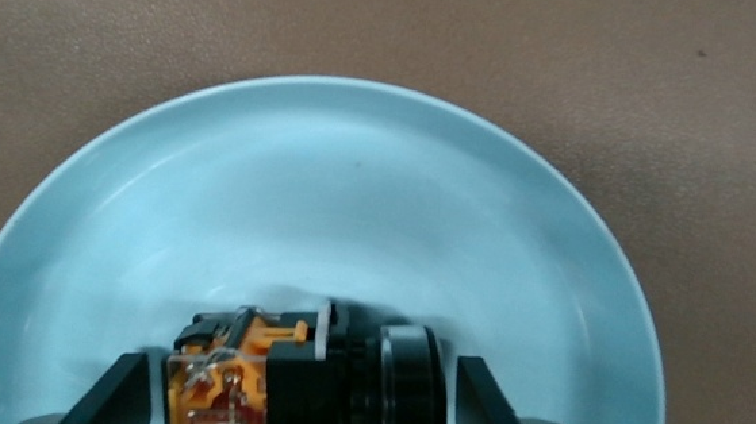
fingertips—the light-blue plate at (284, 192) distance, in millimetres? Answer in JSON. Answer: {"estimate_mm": 65}
